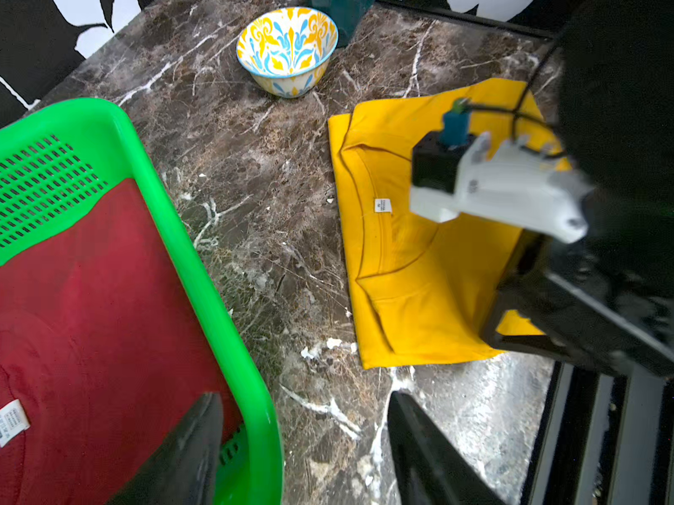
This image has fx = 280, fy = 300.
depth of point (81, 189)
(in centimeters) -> 27.4 cm.
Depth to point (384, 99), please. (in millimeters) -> 354 mm.
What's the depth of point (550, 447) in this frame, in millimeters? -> 232 mm.
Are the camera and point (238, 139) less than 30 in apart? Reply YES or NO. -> YES.
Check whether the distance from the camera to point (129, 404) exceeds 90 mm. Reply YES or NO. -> YES.
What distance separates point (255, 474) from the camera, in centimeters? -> 14.1 cm.
